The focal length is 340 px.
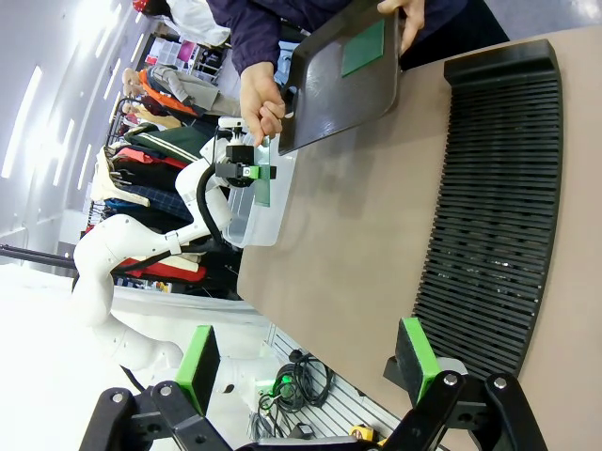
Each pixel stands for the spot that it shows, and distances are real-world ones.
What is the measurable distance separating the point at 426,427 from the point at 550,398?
0.34 meters

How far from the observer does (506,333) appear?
13.11 inches

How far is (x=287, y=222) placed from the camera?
0.89m

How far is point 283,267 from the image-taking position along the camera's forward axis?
2.827ft

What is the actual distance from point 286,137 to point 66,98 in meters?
4.46

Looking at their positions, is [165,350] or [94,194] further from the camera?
[94,194]

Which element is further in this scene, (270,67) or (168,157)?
(168,157)

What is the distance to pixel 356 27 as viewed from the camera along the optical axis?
56.4 centimetres

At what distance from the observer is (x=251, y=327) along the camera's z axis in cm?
213.4

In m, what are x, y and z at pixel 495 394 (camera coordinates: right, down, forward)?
(0.058, 0.048, 0.082)

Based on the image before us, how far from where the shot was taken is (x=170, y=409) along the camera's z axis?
0.09 metres

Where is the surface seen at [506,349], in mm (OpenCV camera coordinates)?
(237, 135, 328)

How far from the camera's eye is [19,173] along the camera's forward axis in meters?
2.59

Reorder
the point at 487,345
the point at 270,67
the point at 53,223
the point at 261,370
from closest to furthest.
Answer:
the point at 487,345, the point at 270,67, the point at 261,370, the point at 53,223

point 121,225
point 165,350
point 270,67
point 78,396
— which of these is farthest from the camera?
point 78,396

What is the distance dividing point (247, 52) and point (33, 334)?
186.9 cm

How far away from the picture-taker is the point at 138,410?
89 mm

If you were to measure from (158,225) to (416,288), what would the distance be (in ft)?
5.76

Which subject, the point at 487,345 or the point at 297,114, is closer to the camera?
the point at 487,345

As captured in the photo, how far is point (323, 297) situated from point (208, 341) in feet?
1.92

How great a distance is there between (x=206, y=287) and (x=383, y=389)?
1928mm

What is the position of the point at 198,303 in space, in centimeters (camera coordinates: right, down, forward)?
(-71.3, 48.4, 223.4)

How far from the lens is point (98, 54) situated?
4.20m
